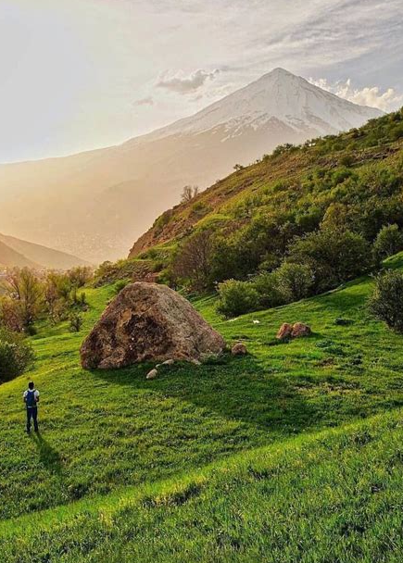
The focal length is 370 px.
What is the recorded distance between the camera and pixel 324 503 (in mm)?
6539

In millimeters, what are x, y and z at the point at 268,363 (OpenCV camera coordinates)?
(3684, 4543, 20762)

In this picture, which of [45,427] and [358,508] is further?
[45,427]

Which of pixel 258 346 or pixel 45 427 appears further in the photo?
pixel 258 346

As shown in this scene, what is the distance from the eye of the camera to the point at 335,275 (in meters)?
39.6

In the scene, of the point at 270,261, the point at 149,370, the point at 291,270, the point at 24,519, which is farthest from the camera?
the point at 270,261

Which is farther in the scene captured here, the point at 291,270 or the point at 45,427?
the point at 291,270

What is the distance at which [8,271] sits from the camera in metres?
73.9

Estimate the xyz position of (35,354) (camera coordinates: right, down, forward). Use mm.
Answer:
(-16096, 7062, 35983)

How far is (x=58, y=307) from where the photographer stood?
2627 inches

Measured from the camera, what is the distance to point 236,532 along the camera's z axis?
6.10 meters

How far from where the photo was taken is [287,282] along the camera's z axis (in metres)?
37.9

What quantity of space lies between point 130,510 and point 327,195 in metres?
60.2

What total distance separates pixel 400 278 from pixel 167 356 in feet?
52.7

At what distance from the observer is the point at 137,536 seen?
685 cm

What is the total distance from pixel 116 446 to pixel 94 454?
0.80m

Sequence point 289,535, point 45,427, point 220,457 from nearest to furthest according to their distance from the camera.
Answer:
1. point 289,535
2. point 220,457
3. point 45,427

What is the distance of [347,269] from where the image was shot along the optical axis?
38999mm

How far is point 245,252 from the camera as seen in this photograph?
2206 inches

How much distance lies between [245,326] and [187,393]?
45.3ft

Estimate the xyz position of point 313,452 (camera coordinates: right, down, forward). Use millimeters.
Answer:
(2865, 4376, 9590)

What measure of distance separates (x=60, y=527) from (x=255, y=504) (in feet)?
13.9

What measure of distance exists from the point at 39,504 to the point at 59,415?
21.7 feet
